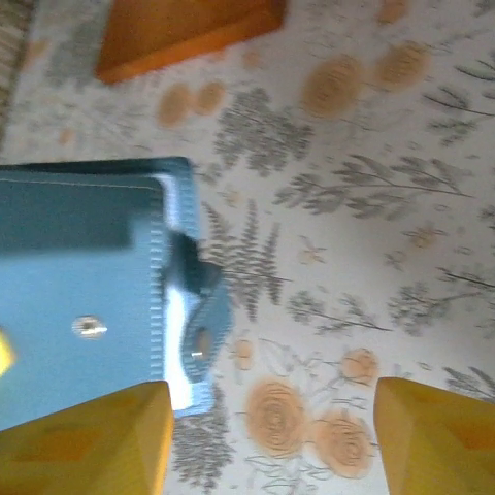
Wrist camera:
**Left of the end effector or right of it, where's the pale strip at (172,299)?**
Left

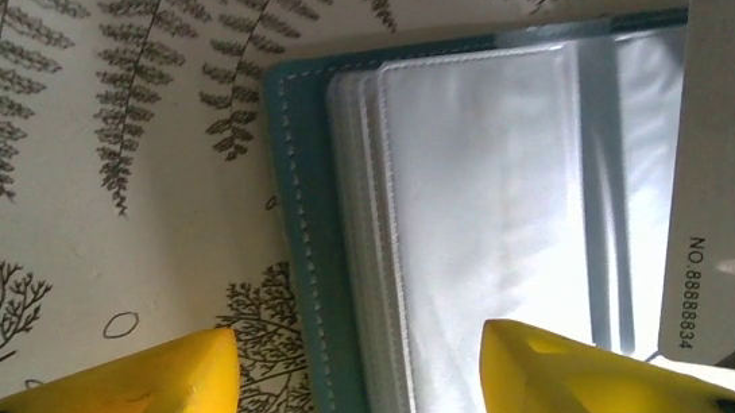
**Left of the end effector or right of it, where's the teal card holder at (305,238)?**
Left

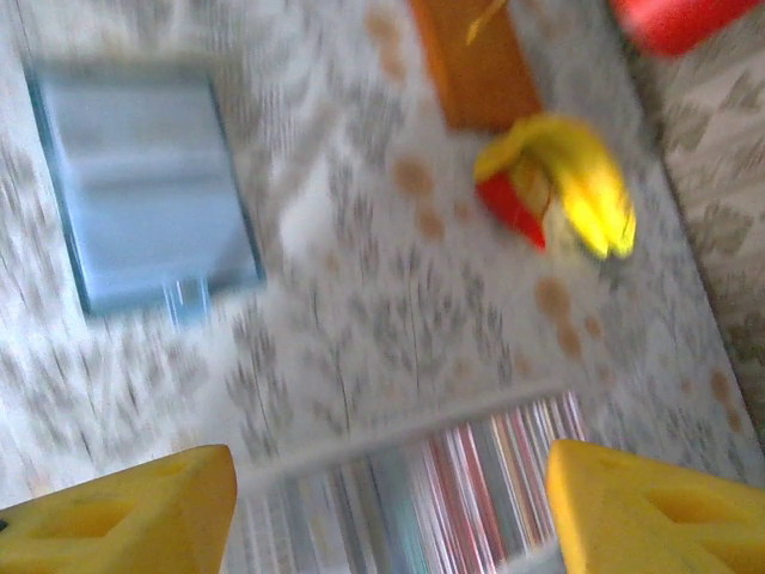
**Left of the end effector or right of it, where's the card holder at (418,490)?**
Right

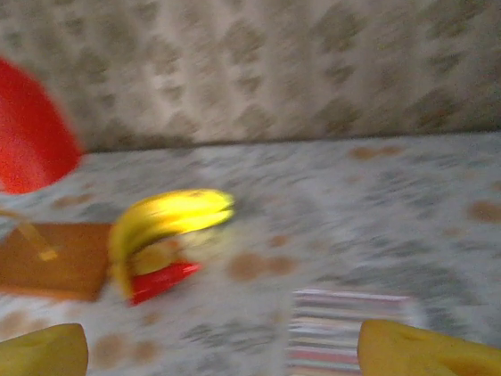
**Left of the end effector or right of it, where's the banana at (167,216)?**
Left

